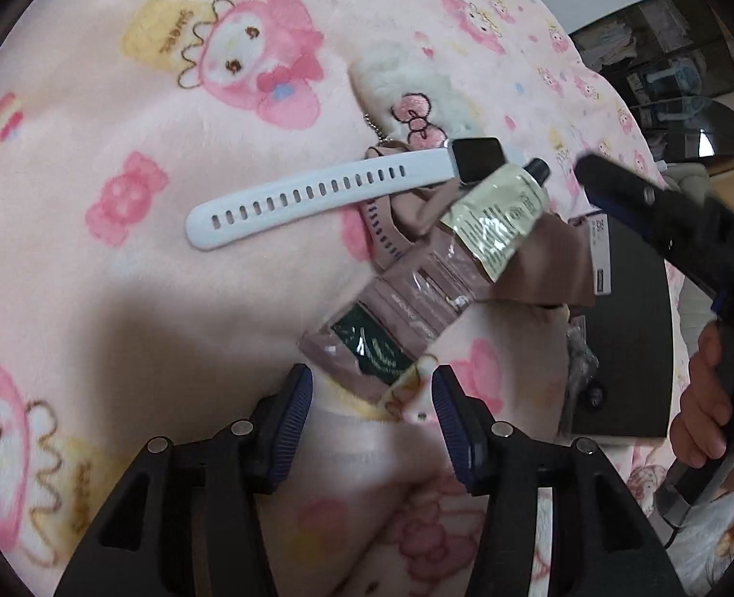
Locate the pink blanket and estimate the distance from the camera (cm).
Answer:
(128,270), 6.8 cm

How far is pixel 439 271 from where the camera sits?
119 mm

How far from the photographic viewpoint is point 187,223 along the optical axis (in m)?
0.081

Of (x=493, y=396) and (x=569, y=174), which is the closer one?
(x=493, y=396)

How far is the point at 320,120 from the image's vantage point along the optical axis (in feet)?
0.370

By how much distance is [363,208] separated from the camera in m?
0.116

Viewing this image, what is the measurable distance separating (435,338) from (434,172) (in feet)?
0.232

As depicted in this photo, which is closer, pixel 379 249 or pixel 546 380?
pixel 379 249

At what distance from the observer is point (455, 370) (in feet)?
0.445

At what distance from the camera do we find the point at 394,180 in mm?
114

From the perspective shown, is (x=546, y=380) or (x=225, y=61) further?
(x=546, y=380)

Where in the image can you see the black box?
(633, 343)

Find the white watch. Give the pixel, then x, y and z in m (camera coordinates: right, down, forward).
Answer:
(322, 193), at (-0.017, -0.039, 0.105)

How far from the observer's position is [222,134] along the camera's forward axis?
0.288ft

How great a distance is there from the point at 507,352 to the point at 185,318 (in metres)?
0.155

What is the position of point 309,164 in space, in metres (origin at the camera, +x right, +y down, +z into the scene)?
(-0.023, -0.052, 0.106)

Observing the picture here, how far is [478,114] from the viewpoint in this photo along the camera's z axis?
0.608ft

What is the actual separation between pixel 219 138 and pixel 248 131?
0.012 metres

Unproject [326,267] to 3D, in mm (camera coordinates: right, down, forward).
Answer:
(-15, -11, 109)

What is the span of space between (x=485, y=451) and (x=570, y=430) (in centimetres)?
20.4
